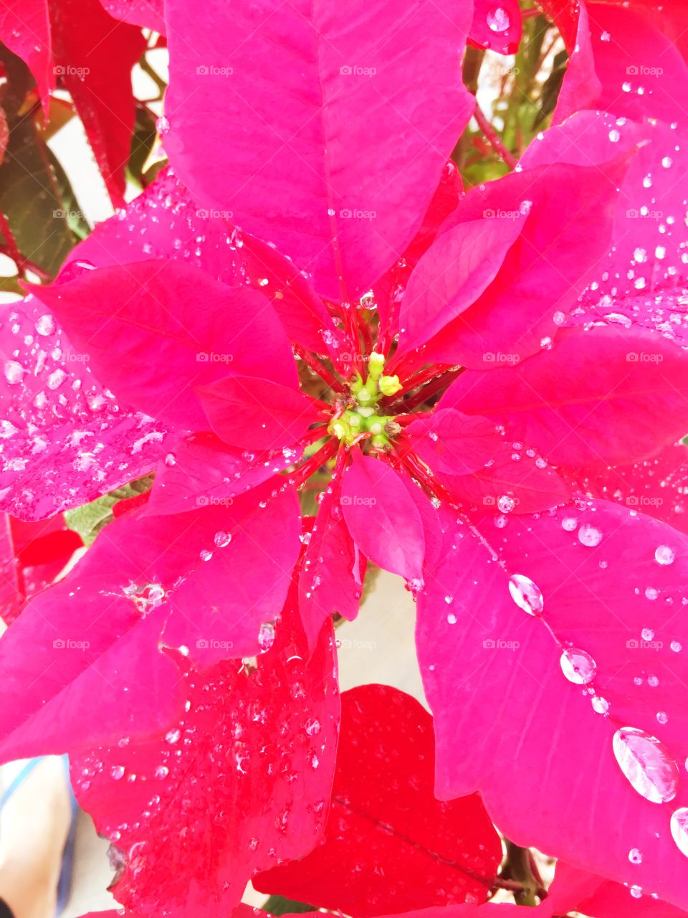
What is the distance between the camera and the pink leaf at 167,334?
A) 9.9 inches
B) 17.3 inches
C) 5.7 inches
C
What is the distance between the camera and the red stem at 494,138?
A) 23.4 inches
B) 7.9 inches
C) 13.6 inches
B
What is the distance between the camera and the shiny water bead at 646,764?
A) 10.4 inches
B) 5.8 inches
B
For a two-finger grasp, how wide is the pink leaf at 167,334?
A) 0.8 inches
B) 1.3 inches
A
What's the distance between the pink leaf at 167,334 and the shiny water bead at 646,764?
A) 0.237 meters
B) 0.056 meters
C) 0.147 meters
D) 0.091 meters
D
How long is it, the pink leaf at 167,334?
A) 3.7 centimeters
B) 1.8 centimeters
A
